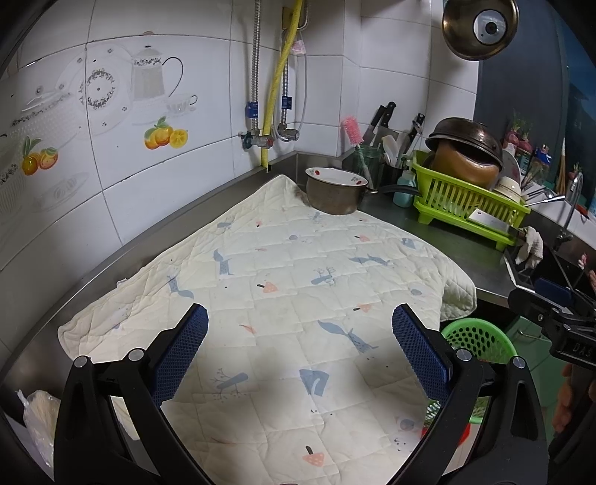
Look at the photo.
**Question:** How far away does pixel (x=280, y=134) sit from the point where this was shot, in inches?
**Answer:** ~24.4 inches

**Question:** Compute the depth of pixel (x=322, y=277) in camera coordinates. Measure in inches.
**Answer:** ~17.5 inches

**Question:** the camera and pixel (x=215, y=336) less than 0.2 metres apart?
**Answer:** No

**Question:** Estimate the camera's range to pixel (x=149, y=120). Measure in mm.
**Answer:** ~289 millimetres

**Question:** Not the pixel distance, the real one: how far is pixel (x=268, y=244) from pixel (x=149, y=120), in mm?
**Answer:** ~365 millimetres

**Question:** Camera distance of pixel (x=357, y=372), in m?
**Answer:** ~0.285 metres

